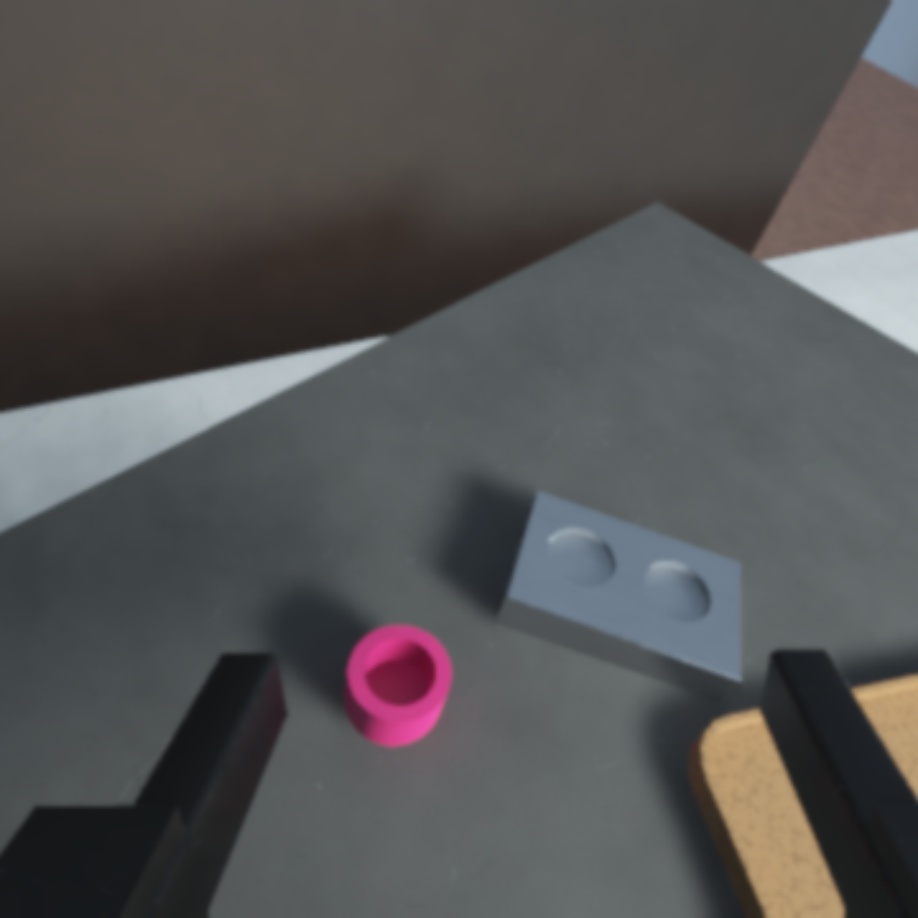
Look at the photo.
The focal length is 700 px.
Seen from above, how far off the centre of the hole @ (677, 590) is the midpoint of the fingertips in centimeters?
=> 10.0
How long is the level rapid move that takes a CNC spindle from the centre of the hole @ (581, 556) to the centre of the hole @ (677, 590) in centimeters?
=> 3.7
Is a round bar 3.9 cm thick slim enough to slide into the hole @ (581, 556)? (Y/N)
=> N
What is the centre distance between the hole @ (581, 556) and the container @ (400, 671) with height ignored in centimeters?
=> 8.0
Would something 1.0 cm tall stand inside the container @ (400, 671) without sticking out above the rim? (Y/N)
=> Y
